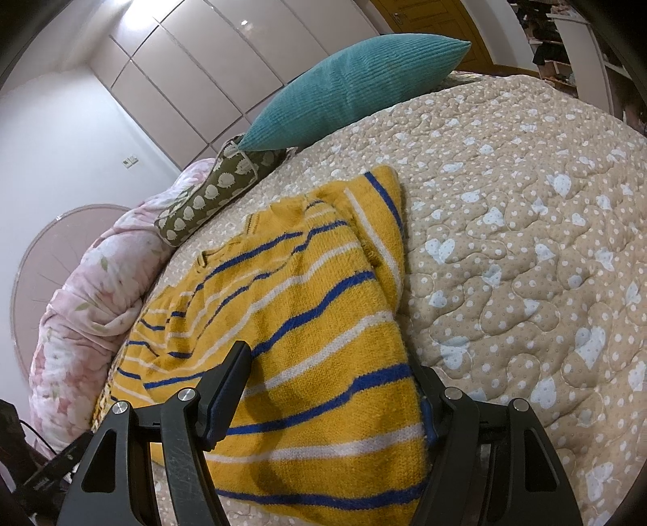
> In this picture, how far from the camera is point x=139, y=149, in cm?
157.3
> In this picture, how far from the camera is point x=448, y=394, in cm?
6.7
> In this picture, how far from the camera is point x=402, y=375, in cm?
7.2
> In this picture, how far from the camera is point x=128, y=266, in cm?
53.7
